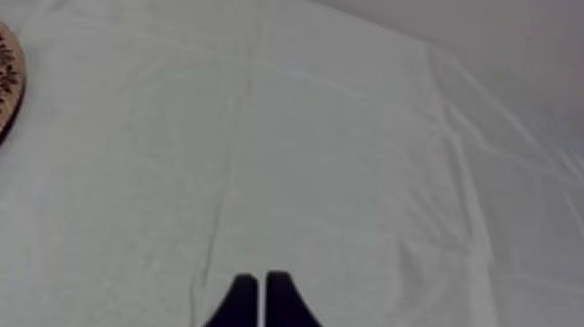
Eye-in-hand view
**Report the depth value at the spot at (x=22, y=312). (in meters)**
~0.236 m

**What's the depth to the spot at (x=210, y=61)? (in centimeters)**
~46.0 cm

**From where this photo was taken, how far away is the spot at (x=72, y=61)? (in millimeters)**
~406 mm

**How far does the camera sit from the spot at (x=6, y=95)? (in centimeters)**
~34.0 cm

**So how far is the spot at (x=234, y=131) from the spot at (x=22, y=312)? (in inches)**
~8.8 in

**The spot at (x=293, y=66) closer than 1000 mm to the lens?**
Yes

